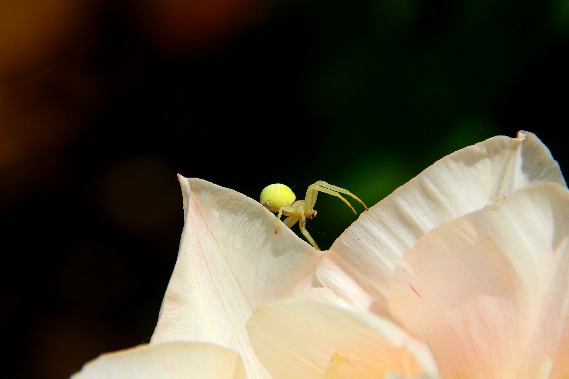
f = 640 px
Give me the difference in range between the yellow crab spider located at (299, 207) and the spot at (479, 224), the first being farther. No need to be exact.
~5 centimetres
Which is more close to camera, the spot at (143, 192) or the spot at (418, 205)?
the spot at (418, 205)
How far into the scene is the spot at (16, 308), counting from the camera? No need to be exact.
~8 centimetres
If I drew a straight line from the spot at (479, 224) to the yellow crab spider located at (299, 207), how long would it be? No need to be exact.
~5 centimetres
